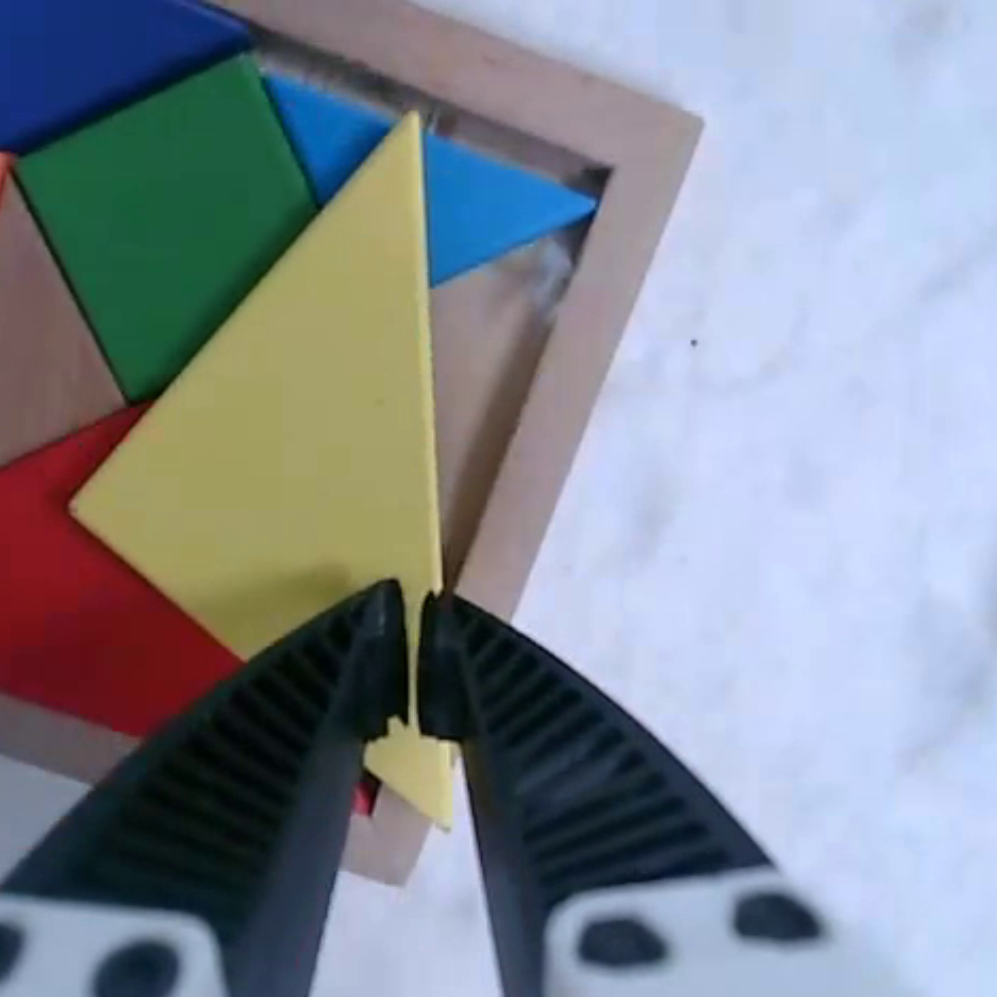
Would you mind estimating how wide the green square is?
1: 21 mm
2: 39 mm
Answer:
2
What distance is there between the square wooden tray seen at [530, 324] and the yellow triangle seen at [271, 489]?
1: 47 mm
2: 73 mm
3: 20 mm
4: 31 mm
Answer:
1
